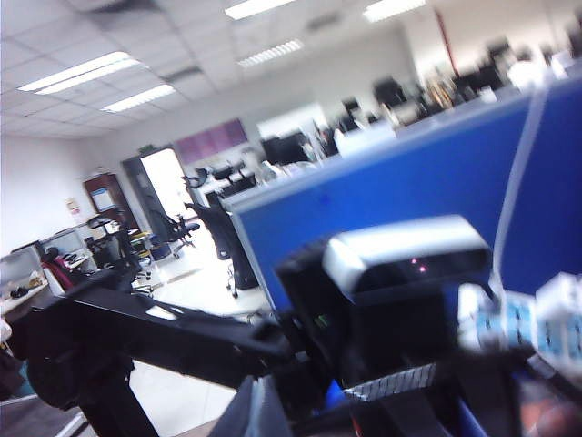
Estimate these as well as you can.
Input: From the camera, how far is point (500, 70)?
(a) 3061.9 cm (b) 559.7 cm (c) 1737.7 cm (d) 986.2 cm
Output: b
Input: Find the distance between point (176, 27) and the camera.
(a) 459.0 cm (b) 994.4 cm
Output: a
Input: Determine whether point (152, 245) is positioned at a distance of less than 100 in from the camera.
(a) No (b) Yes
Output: a
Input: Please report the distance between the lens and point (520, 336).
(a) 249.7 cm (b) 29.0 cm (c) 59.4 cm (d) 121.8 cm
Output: c
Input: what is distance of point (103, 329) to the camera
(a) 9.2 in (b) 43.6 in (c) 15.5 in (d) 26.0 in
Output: c
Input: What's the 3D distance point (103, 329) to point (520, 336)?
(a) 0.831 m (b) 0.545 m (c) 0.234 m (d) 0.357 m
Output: b
